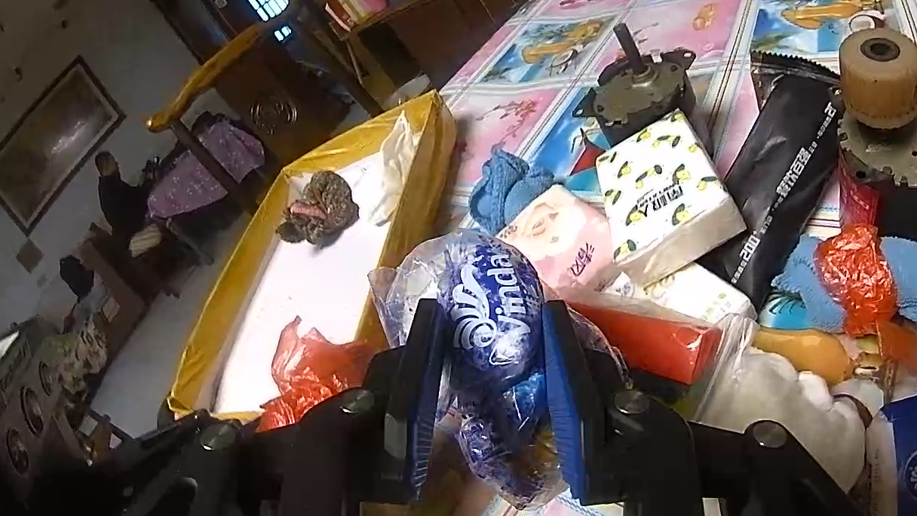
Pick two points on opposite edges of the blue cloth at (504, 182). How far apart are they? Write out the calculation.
Physical span ≈ 5.0 cm
Opposite edges: (470, 212), (527, 164)
Span in the image = sqrt((527 - 470)^2 + (212 - 164)^2) = 75 px
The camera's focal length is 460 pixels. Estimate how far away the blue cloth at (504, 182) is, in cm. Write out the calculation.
Distance = focal length * physical span / span in the image = 460 * 5.0 / 75 = 30.7 cm
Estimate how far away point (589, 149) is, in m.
0.328
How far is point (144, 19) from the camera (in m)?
3.621
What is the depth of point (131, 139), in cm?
362.4
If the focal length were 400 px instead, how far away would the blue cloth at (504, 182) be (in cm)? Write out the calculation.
Distance = focal length * physical span / span in the image = 400 * 5.0 / 75 = 26.7 cm
